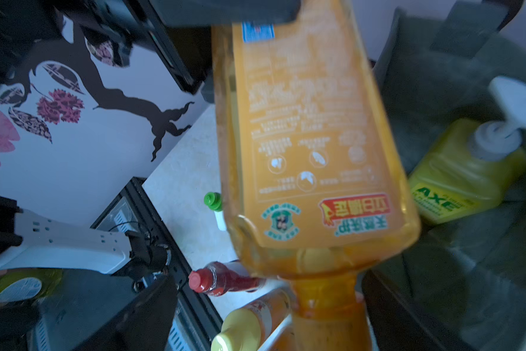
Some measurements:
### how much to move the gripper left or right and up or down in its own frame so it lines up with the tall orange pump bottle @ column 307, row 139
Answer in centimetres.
1.5 cm right, 6.1 cm up

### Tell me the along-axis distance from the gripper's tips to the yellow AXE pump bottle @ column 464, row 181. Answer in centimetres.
13.7 cm

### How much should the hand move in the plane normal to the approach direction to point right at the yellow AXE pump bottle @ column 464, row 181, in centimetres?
22.0 cm right, 2.4 cm down

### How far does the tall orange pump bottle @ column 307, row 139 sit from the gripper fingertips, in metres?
0.066 m

